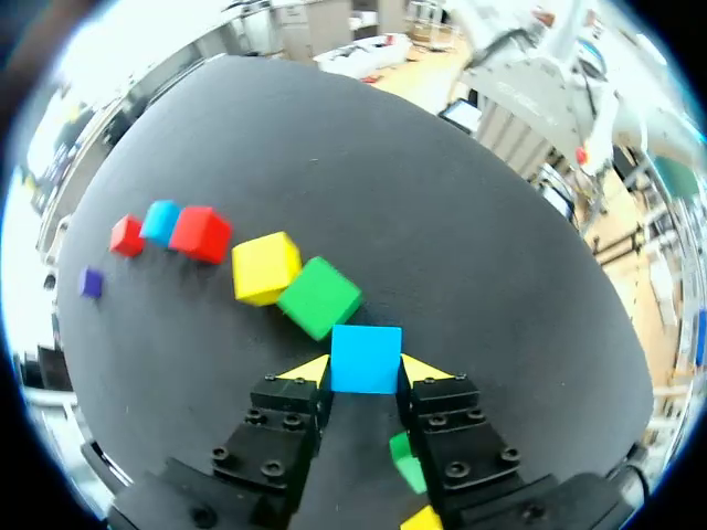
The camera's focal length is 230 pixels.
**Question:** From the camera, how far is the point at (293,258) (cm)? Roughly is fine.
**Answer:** 13 cm from the camera.

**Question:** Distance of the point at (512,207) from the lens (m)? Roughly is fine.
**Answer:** Looks like 0.16 m.

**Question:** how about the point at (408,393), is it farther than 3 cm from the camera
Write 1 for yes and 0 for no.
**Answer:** 1

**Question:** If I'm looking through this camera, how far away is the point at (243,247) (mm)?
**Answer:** 116 mm, roughly.

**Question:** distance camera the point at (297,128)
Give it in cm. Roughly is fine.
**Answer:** Somewhere near 18 cm.

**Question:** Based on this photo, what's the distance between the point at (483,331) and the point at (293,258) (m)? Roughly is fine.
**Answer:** ~0.13 m

